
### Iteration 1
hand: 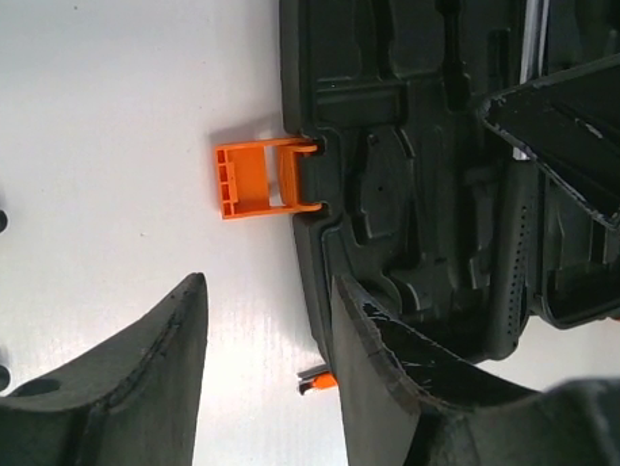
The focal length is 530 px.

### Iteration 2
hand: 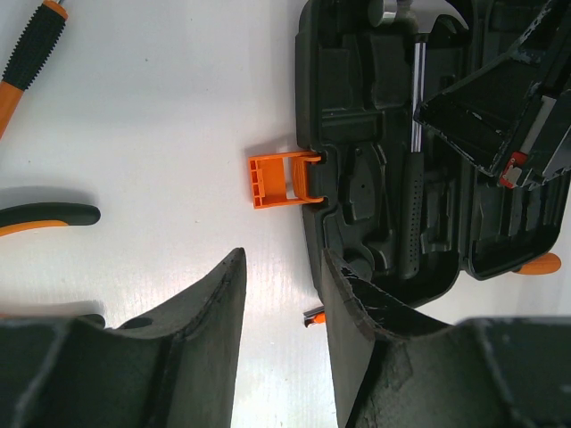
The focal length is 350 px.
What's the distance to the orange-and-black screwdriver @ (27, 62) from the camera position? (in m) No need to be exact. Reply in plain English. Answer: 0.17 m.
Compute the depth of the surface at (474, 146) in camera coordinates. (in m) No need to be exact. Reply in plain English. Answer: Depth: 0.21 m.
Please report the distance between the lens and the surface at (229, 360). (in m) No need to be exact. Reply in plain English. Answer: Approximately 0.11 m.
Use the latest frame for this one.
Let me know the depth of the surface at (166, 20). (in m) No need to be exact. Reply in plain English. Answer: The depth is 0.20 m.
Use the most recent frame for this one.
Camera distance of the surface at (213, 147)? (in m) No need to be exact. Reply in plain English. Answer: 0.23 m.
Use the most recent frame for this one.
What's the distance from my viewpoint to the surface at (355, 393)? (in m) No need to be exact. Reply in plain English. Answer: I'd estimate 0.08 m.
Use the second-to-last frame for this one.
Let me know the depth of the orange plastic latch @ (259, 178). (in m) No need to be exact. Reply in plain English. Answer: Approximately 0.26 m.
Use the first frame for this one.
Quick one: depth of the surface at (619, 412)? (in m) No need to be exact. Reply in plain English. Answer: It's about 0.03 m away.
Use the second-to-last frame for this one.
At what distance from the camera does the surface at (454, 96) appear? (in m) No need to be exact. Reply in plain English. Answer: Roughly 0.29 m.
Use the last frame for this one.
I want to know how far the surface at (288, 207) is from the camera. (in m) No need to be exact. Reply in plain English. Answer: Depth: 0.26 m.
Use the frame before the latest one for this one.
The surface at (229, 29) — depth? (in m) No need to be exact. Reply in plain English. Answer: It's roughly 0.25 m from the lens.
